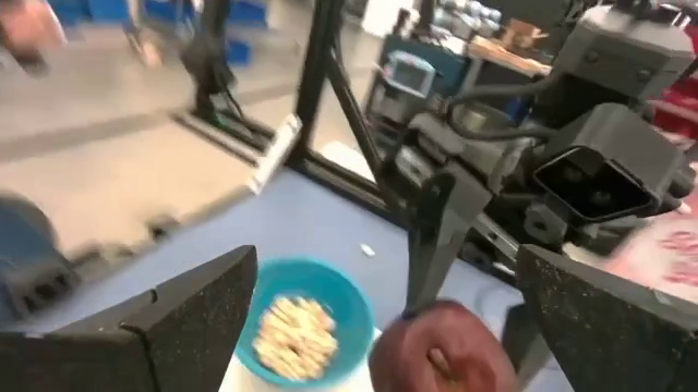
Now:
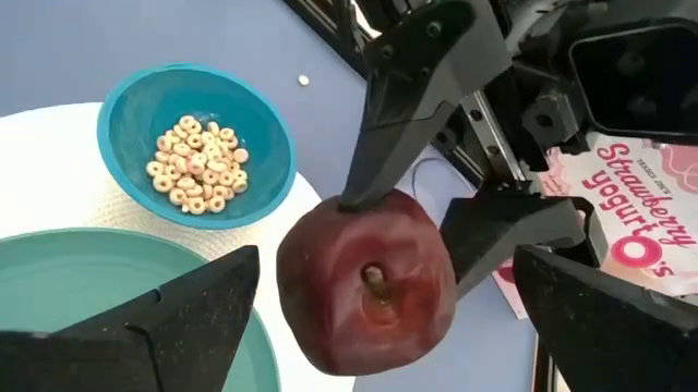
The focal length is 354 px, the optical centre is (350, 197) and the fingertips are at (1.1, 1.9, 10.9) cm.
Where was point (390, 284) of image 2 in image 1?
[452, 364]
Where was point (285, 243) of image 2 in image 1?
[371, 353]
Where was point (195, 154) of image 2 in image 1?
[293, 329]
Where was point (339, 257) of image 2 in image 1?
[409, 347]
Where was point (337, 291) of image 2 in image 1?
[414, 375]
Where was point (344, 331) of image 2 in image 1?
out of view
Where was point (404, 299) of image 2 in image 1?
[467, 377]
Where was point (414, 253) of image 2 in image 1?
[462, 335]
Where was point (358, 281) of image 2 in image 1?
[428, 365]
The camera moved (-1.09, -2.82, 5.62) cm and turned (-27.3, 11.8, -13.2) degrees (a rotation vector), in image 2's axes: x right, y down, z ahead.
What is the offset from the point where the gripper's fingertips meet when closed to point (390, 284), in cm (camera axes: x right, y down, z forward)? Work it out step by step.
Same point in image 1: (452, 364)
Lens distortion: small
Corrected for the turn = (452, 364) rotated by (27.3, -11.8, 13.2) degrees = (352, 191)
Parallax in y = 191 - 284 = -93 px
Pixels from centre = 191 - 197 = -6 px
Depth = (focal length * move down - pixels from centre * move ahead) / parallax = (354 * (-2.82) - (-6) * 5.62) / (-93) = (-998.28 - (-33.72)) / (-93) = -964.56 / (-93) = 10.4 cm
Right of the camera = (x - centre x) * depth / focal length = (390 - 350) * 10.4 / 354 = 1.2 cm
Down from the camera = (y - centre y) * depth / focal length = (284 - 197) * 10.4 / 354 = 2.6 cm
Offset = (right, down, depth) - fingertips = (1.2, 2.6, 10.4) - (1.1, 1.9, 10.9) = (0.1, 0.7, -0.5) cm
Is that point where the fingertips would close? yes
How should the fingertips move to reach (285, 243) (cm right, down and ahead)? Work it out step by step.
Same point in image 1: (371, 353)
Lens distortion: small
Corrected for the turn = (371, 353) rotated by (27.3, -11.8, 13.2) degrees = (283, 169)
Parallax in y = 169 - 243 = -74 px
Pixels from centre = 169 - 197 = -28 px
Depth = (focal length * move down - pixels from centre * move ahead) / parallax = (354 * (-2.82) - (-28) * 5.62) / (-74) = (-998.28 - (-157.36)) / (-74) = -840.92 / (-74) = 11.4 cm
Right of the camera = (x - centre x) * depth / focal length = (285 - 350) * 11.4 / 354 = -2.1 cm
Down from the camera = (y - centre y) * depth / focal length = (243 - 197) * 11.4 / 354 = 1.5 cm
Offset = (right, down, depth) - fingertips = (-2.1, 1.5, 11.4) - (1.1, 1.9, 10.9) = (-3.2, -0.4, 0.5) cm
Is that point where the fingertips would close? maybe
